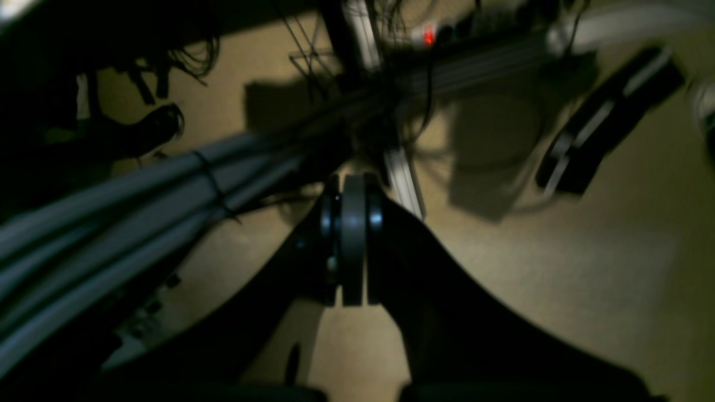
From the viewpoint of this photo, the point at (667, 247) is 570 mm away.
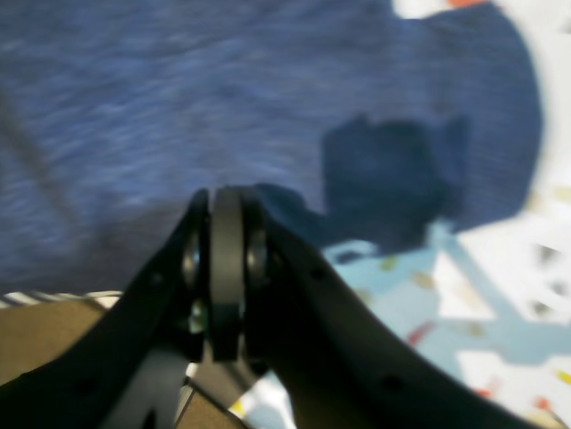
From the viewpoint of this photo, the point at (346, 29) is 179 mm away.
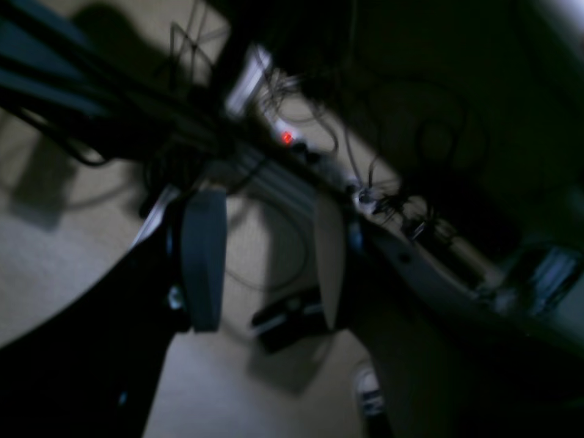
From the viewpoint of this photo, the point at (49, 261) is 913 mm away.
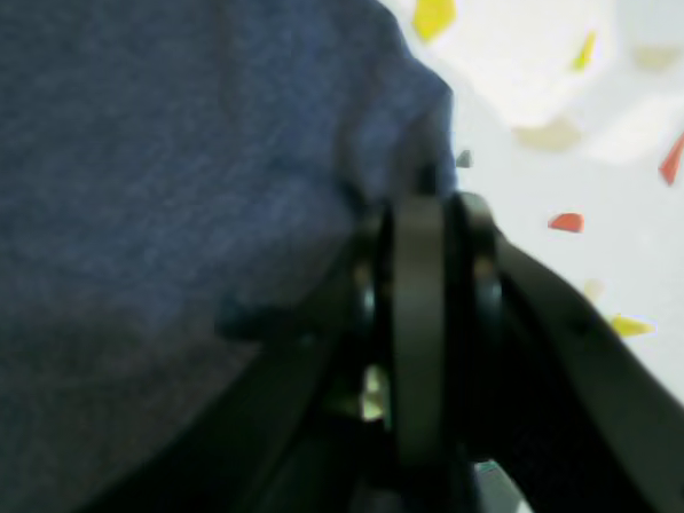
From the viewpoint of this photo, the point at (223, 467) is 64 mm away.
